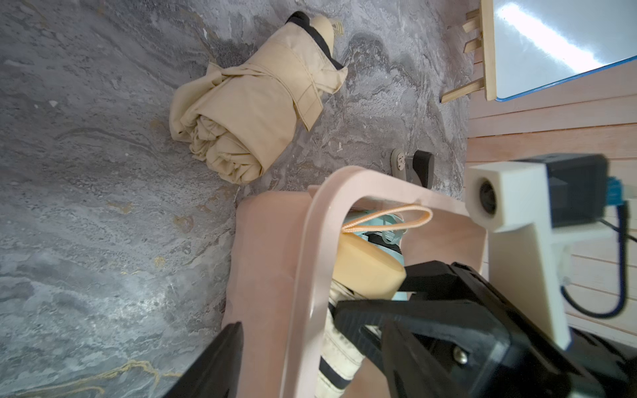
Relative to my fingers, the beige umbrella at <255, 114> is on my left.
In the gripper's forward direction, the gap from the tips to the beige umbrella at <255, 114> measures 4.1in.
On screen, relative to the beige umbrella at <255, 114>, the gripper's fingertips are lower.
